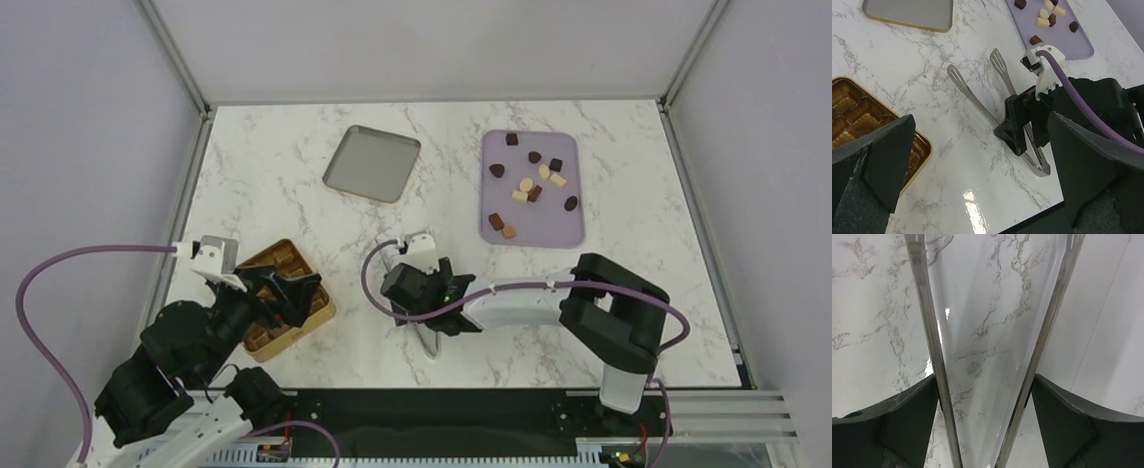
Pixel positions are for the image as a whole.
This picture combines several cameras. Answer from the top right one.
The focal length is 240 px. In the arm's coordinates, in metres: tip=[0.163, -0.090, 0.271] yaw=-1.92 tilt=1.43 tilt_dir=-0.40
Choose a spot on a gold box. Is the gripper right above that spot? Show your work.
Gold box: at (840, 114)
Spot straight below the gripper: (926, 186)
Offset right in the image ≈ -0.134 m
Offset up in the image ≈ 0.080 m
Image right, in the arm's axes = (cos(yaw), sin(yaw)) = (cos(-1.92), sin(-1.92)) = (-0.342, -0.940)
Image up, in the arm's axes = (-sin(yaw), cos(yaw)) = (0.940, -0.342)
Move = offset right × image right + offset up × image up = -0.134 × (-0.342, -0.940) + 0.080 × (0.940, -0.342) = (0.121, 0.099) m
New position = tip + move = (0.163, -0.090) + (0.121, 0.099) = (0.284, 0.009) m
Distance to move = √(0.121² + 0.099²) = 0.156 m
Lined up (within 0.02 m)? 0.156 ≥ 0.02, so no
